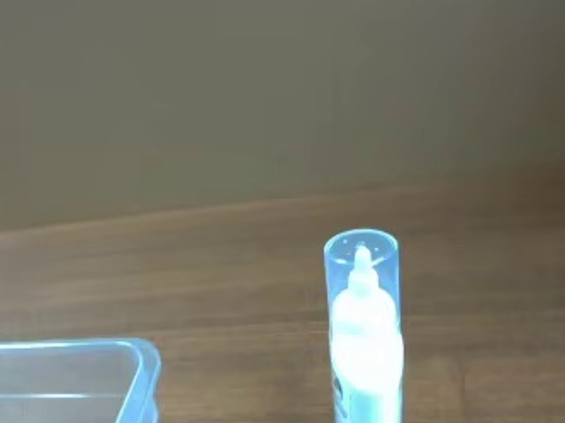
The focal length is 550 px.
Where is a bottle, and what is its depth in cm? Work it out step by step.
Pixel: (362, 352)
Endpoints: (333, 371), (403, 368)
Size in pixels = sqrt((403 - 333)^2 + (371 - 368)^2) = 70 px
Real size: about 2.8 cm
Distance = focal length * real size / size in pixels = 550 * 2.8 / 70 = 22.0 cm
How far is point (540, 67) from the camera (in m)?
0.51
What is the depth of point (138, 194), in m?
0.62
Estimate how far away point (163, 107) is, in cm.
56.3
